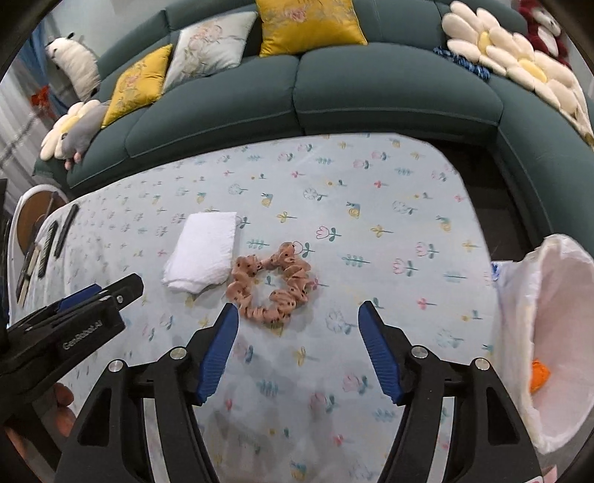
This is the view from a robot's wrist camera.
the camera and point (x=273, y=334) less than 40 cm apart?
yes

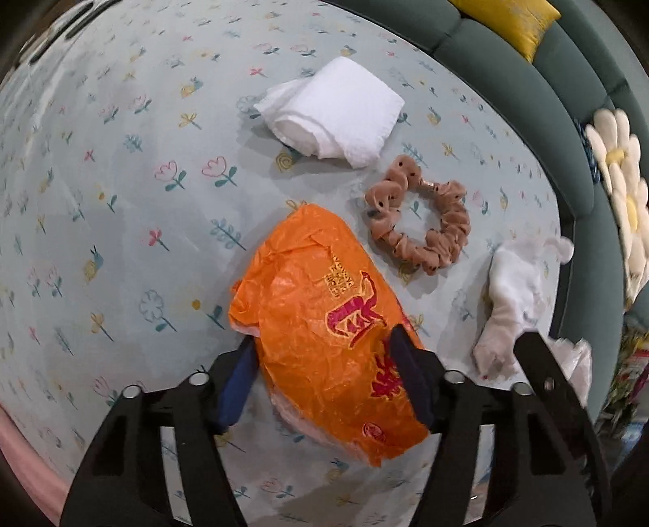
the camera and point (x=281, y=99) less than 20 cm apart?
yes

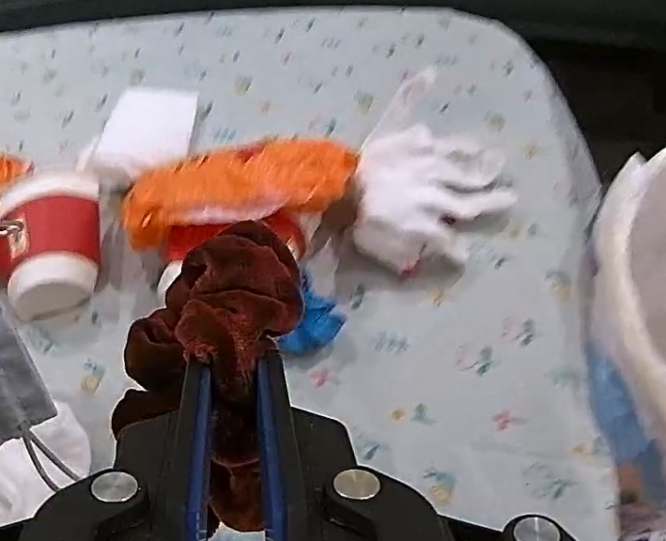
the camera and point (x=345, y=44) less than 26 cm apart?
no

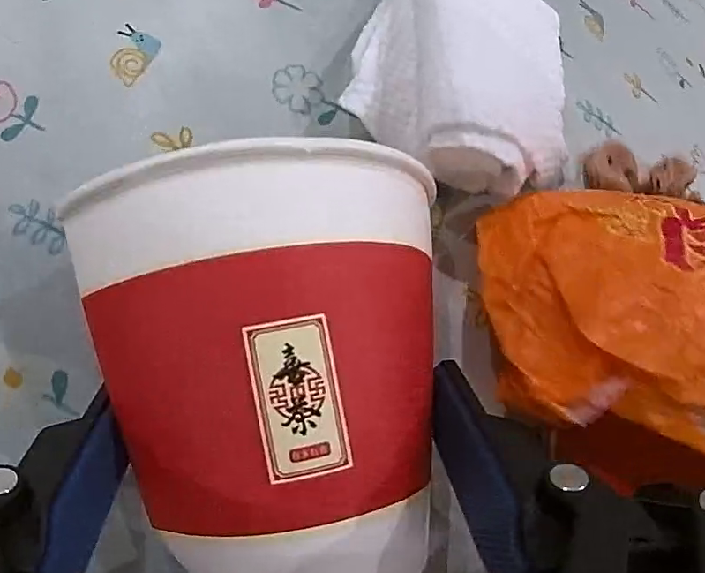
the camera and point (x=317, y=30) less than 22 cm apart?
yes

